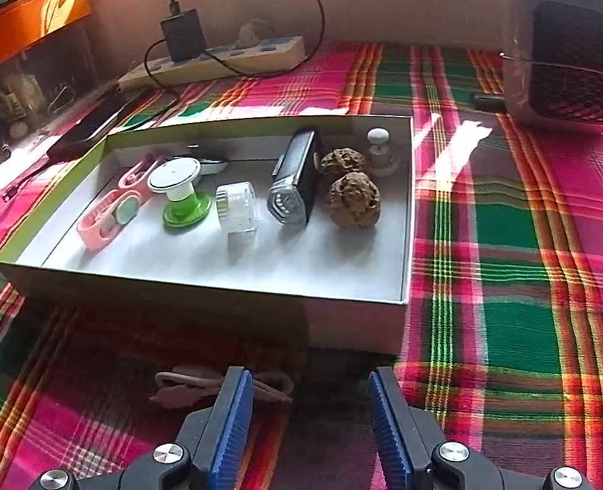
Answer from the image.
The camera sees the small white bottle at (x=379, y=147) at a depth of 23.1 cm.
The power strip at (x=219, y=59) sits 43.4 cm from the camera.
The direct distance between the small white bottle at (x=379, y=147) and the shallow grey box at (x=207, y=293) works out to 14.1 cm.
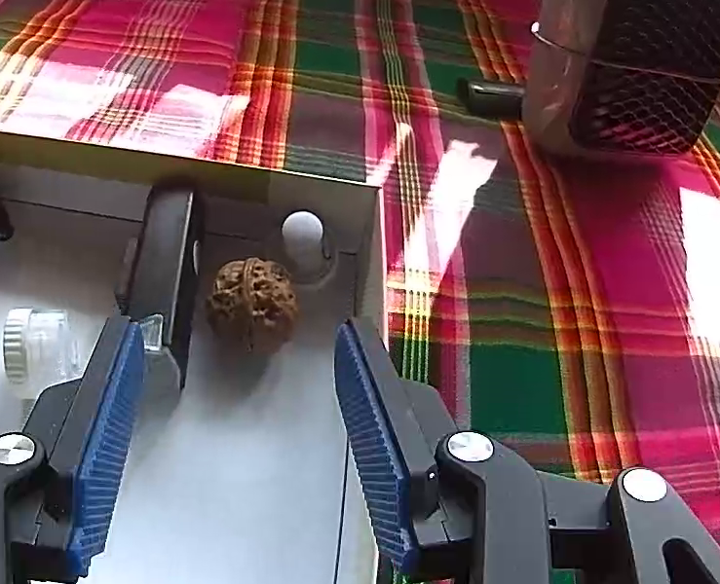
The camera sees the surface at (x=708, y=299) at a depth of 25.3 cm.
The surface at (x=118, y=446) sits 9.0 cm from the camera.
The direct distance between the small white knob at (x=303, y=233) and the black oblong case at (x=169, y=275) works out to 4.4 cm.
